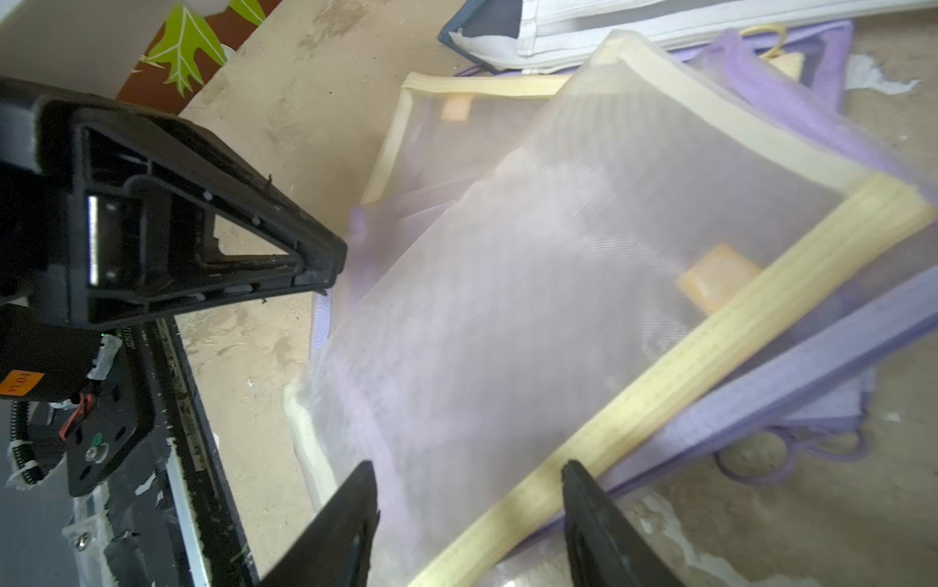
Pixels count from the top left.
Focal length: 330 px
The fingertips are 63 millimetres off the table.
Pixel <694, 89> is 35 millimetres above the table.
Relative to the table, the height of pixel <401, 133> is 16 millimetres.
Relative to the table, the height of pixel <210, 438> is 0 millimetres.
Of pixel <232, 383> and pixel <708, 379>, pixel <232, 383> is lower.
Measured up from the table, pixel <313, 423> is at 23 millimetres.
